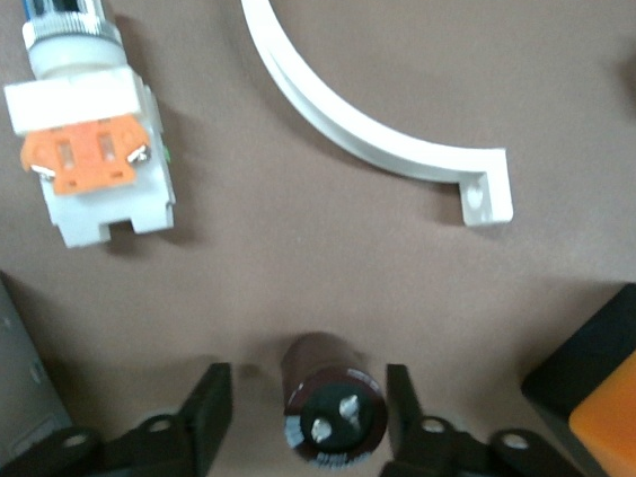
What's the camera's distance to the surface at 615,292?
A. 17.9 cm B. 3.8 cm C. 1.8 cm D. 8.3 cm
A

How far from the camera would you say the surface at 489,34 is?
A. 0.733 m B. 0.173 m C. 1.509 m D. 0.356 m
B

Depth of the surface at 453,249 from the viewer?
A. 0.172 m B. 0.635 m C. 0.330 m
A

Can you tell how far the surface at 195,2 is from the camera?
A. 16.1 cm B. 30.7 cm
A

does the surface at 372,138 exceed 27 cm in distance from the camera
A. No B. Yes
A

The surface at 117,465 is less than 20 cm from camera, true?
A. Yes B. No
A

